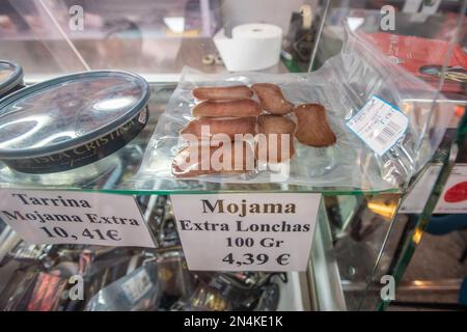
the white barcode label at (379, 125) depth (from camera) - 33.4 centimeters.
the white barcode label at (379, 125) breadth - 4.5 centimeters.
